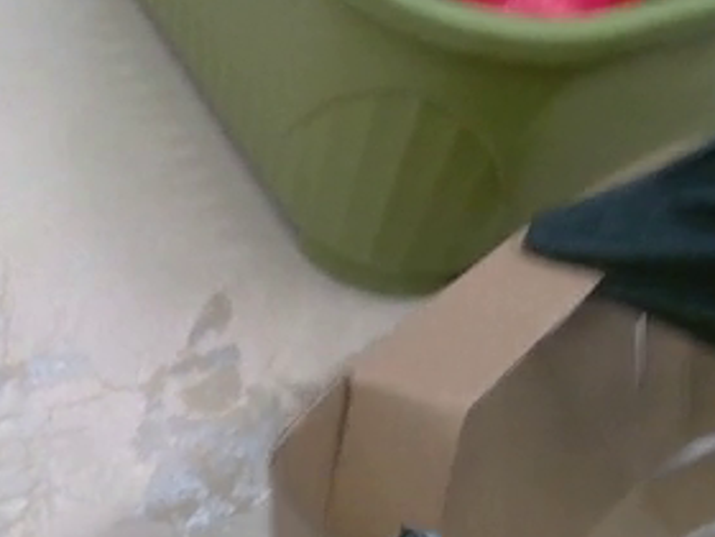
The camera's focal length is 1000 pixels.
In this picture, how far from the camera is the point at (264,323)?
17.6 inches
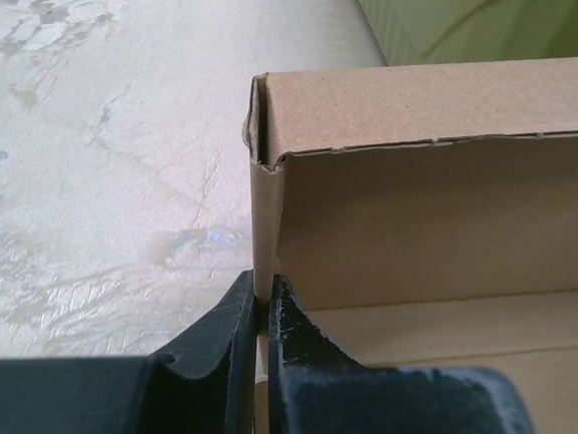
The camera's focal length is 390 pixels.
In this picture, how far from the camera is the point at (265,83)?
3.9 inches
